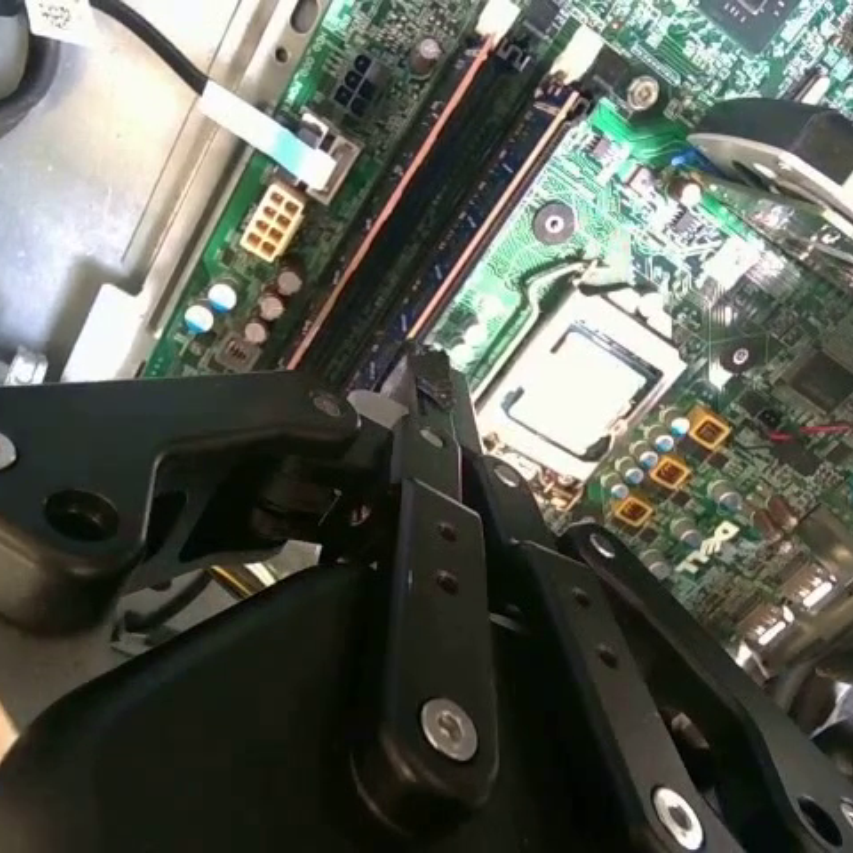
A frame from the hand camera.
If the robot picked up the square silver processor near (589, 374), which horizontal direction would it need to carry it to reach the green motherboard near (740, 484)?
Right.

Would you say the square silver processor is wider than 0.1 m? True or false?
False.

